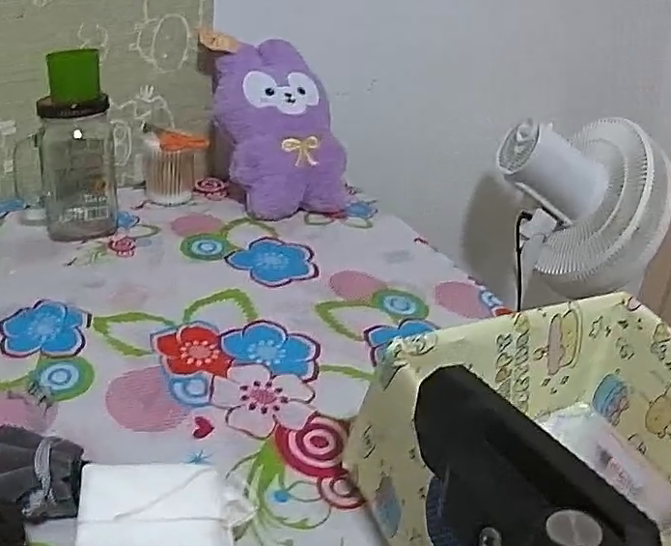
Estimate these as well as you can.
From the viewpoint of this photo, the spot at pixel (128,505) is 23 centimetres away.
The actual distance between the spot at pixel (515,113) and the spot at pixel (405,318) is close to 60 centimetres.
The camera is separated from the spot at pixel (86,265) by 51 centimetres.
Comparing the spot at pixel (120,74) with the spot at pixel (405,318), the object at greater depth is the spot at pixel (120,74).
Out of the spot at pixel (589,178) and the spot at pixel (515,113), closest to the camera is the spot at pixel (589,178).
From the viewpoint of this photo, the spot at pixel (27,306) is 44 centimetres away.
